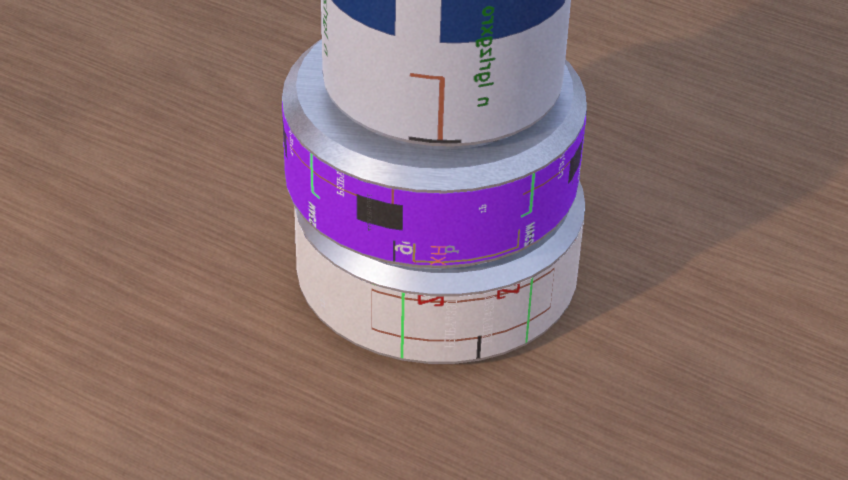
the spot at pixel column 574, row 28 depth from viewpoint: 59.9 cm
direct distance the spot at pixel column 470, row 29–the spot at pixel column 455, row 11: 0.7 cm
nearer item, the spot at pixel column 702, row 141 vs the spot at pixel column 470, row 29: the spot at pixel column 470, row 29
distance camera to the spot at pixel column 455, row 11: 39.4 cm
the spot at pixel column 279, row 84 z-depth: 56.8 cm
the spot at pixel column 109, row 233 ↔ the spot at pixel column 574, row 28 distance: 19.6 cm
